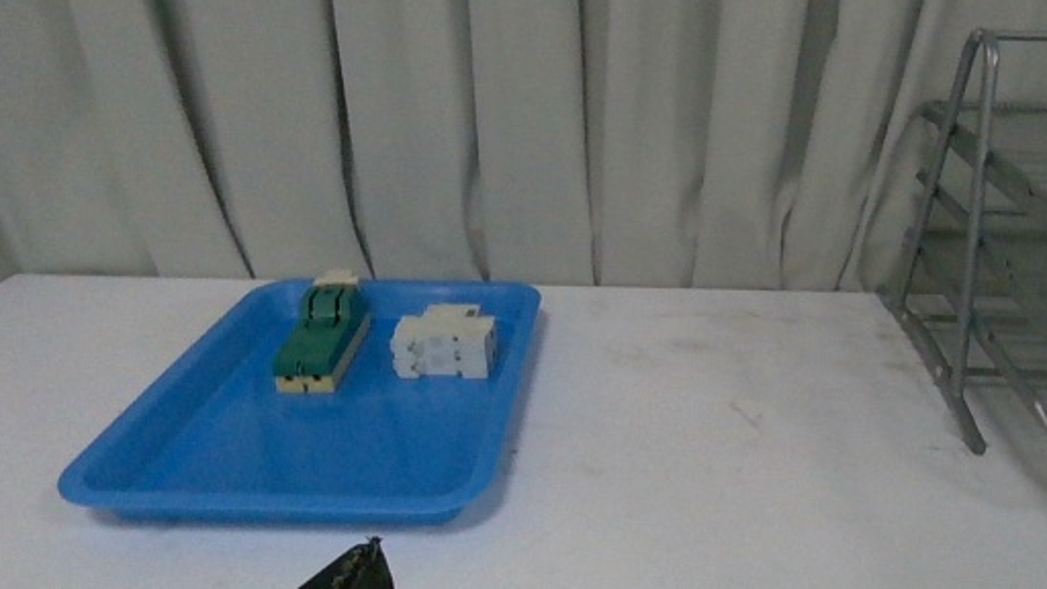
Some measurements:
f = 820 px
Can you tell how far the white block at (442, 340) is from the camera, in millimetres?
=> 620 mm.
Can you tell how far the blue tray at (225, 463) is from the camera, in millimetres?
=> 546 mm.
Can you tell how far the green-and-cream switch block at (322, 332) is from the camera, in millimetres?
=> 646 mm.
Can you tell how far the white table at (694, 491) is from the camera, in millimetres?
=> 527 mm.
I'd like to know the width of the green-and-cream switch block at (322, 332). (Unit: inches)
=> 2.0 in.
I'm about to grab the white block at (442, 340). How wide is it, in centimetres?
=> 7.9 cm.
